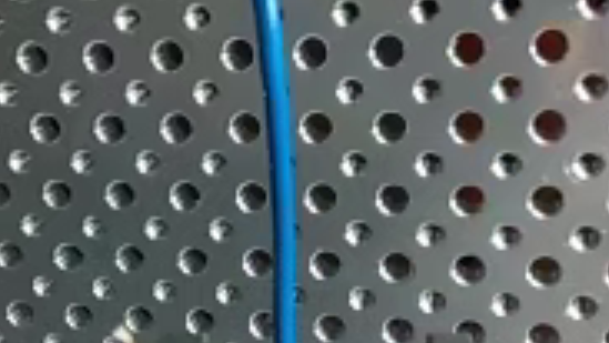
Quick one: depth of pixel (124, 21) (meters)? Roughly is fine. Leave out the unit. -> 0.28
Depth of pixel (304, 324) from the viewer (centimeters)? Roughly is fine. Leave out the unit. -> 29
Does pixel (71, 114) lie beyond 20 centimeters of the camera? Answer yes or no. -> Yes.
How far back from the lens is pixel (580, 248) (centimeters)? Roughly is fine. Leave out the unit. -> 27
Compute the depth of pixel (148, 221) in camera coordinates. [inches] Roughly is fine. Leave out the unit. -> 12
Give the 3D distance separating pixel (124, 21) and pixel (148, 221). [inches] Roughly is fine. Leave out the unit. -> 2
